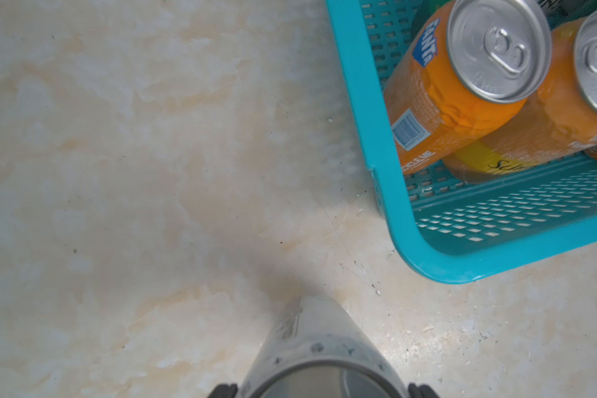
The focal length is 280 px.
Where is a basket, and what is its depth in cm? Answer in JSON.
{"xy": [465, 232], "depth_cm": 17.9}
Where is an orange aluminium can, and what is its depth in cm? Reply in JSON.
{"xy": [468, 72], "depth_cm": 12.9}
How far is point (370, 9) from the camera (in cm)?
24.6
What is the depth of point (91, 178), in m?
0.21
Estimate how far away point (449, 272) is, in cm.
13.8
